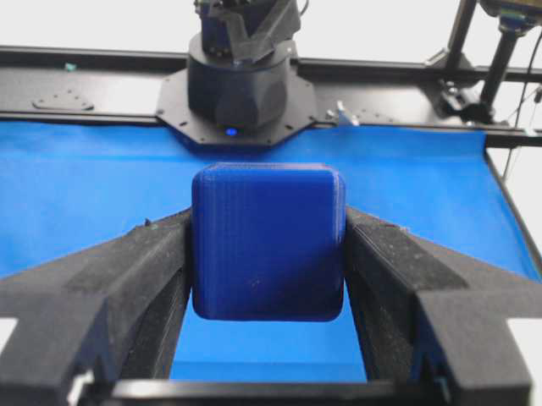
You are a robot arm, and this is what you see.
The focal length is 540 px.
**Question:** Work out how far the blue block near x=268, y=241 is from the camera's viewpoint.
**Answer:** Relative to the camera, the blue block near x=268, y=241 sits at a depth of 5.4 inches.

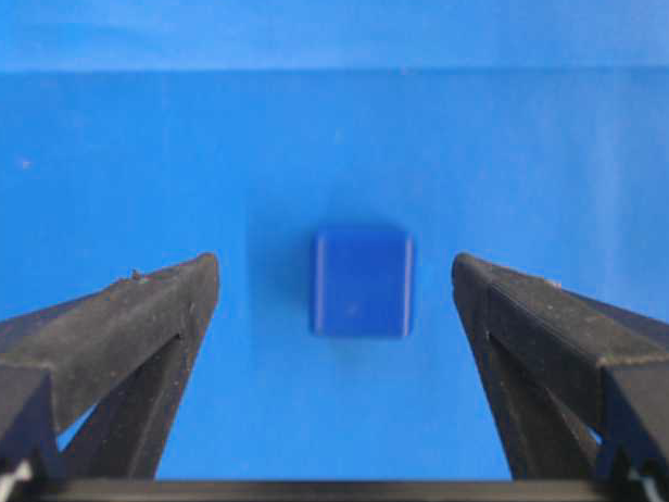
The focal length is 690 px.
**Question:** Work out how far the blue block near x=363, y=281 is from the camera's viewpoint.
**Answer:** Relative to the camera, the blue block near x=363, y=281 sits at a depth of 10.5 inches.

